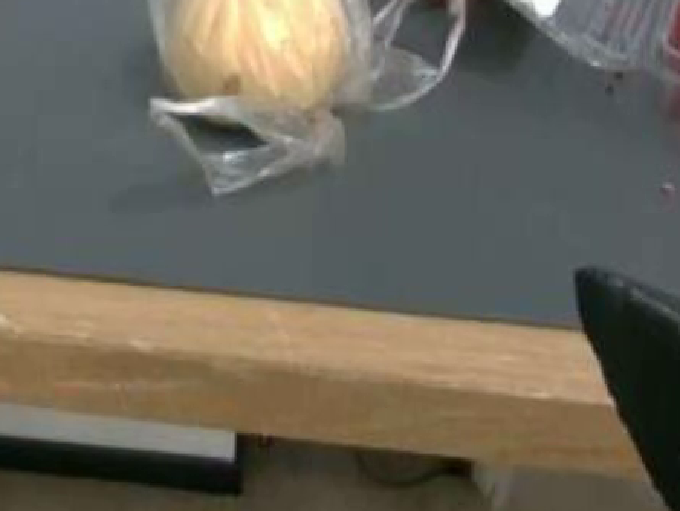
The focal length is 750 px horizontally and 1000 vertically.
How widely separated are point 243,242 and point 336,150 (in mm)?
57

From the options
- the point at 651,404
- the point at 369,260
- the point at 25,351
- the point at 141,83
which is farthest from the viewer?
the point at 141,83

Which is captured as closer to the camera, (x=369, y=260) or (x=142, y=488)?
(x=369, y=260)

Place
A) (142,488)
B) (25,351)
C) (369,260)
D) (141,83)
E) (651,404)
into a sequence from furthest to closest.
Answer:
(142,488), (141,83), (369,260), (25,351), (651,404)

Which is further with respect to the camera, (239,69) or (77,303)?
(239,69)

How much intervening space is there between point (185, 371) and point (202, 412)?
0.011 m

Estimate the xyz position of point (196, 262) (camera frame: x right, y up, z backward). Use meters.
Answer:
(-0.046, -0.002, -0.233)

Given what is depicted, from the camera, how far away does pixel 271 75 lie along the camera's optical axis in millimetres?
281

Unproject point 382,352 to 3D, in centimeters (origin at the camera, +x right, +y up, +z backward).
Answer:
(1.1, -2.1, -21.9)

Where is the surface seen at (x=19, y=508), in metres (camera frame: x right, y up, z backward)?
(-0.466, -0.278, -1.016)

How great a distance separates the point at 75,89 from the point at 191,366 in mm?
147

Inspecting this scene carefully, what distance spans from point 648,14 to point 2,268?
11.62 inches

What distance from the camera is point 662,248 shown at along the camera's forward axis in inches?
11.02

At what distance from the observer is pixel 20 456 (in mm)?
1071

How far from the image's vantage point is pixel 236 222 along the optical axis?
25.2 centimetres

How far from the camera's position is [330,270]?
24.2 centimetres

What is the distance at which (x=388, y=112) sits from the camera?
33.0 centimetres

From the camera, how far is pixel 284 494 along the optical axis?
3.744ft

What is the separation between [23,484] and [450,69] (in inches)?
36.09

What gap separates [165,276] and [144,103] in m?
0.102

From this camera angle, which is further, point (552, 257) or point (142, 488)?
point (142, 488)

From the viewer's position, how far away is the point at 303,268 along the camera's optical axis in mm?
240

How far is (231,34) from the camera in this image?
27.9cm
